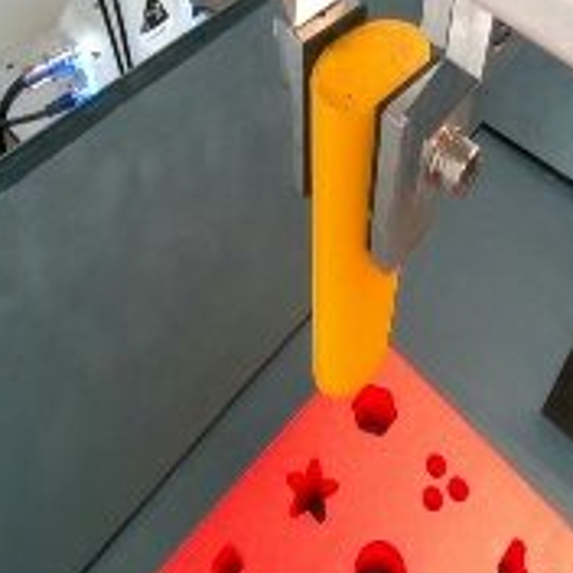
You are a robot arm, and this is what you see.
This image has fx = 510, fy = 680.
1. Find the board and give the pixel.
(463,532)
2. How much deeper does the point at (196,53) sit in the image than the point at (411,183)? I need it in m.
Approx. 0.334 m
